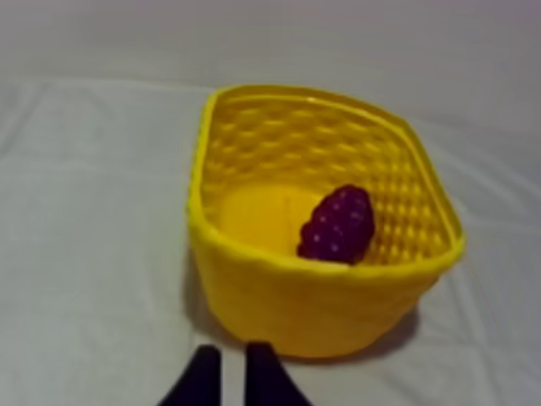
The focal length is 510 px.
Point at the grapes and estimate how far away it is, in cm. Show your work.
Location: (337, 223)
Opposite edges: (311, 218), (373, 229)
Apparent span = √((373 − 311)² + (229 − 218)²) = 63 px
True span ≈ 5.1 cm
Depth = focal length × true span ÷ apparent span = 510 × 5.1 ÷ 63 = 41.3 cm
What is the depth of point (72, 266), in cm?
39.0
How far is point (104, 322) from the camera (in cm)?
35.7
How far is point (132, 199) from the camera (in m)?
0.459
